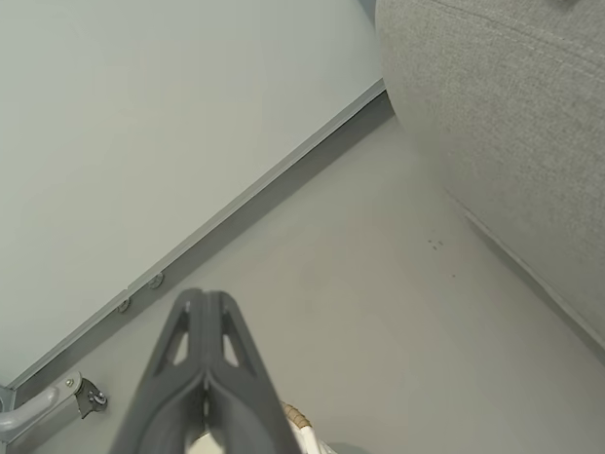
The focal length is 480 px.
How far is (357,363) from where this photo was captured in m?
0.597

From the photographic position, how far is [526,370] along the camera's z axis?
50.5cm

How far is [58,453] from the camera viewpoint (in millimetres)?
783

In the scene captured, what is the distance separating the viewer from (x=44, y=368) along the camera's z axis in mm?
918

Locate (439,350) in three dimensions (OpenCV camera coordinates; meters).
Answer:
(0.146, 0.135, 0.559)

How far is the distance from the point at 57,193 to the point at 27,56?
8.04 inches

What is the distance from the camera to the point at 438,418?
1.690 ft

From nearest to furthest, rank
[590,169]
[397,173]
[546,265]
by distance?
[590,169], [546,265], [397,173]

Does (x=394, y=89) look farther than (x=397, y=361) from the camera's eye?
No

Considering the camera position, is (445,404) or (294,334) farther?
(294,334)

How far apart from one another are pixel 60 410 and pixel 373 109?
0.802 meters

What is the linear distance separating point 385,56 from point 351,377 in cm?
35.6

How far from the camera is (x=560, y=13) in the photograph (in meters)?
0.272

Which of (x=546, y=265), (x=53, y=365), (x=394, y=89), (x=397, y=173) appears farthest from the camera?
(x=53, y=365)

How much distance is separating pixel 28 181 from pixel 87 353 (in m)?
0.417

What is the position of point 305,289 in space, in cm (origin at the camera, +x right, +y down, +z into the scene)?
(0.3, 9.2, 70.9)

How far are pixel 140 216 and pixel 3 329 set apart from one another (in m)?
0.356

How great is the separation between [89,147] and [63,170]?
5.5 cm

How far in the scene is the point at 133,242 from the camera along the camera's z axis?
783 millimetres

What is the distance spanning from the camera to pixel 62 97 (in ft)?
2.028

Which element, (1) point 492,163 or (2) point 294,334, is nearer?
(1) point 492,163

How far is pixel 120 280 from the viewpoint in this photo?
2.672ft

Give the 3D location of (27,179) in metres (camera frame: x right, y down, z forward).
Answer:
(-0.407, -0.074, 0.657)
